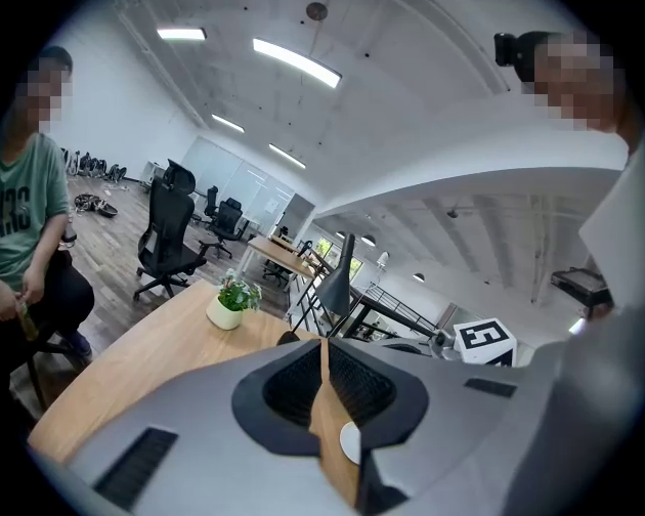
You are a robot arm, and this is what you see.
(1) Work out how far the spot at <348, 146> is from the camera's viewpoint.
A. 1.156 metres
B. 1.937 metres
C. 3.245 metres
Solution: C
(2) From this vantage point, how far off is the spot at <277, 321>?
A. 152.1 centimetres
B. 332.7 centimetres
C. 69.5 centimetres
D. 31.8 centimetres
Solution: C
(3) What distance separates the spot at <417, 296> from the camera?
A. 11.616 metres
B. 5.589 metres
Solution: B
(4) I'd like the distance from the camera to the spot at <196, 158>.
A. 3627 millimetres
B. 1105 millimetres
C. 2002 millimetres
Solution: A
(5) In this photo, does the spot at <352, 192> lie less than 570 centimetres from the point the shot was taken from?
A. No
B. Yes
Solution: B
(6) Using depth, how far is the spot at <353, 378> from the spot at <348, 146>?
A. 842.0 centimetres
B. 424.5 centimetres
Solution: B
